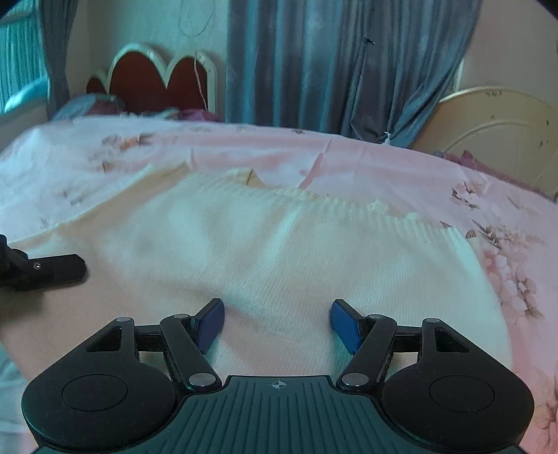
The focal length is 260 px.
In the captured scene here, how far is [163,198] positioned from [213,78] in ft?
5.06

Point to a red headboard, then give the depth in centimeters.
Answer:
[153,80], 146.2 centimeters

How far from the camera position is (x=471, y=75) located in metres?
0.93

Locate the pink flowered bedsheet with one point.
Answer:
(349, 154)

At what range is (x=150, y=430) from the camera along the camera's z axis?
0.04 m

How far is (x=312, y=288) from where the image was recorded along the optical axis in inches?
6.97

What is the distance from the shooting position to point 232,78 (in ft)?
4.40

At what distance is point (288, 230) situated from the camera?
222 millimetres

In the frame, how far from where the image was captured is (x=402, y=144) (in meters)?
1.27

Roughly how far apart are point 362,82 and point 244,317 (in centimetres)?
143.1

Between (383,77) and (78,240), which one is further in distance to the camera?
(383,77)

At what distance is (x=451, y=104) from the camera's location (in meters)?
1.07

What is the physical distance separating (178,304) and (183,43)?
6.125ft

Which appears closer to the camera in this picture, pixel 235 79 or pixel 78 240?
pixel 78 240

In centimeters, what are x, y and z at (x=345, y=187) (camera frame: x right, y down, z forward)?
(8.0, -6.5, 30.2)

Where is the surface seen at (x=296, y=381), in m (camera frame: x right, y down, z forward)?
(0.004, 0.035, 0.058)

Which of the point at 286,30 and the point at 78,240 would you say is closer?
the point at 78,240

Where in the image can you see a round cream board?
(495, 133)

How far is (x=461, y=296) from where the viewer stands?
172 millimetres

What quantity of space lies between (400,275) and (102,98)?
2133mm

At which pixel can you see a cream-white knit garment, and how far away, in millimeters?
(279,244), 208 millimeters
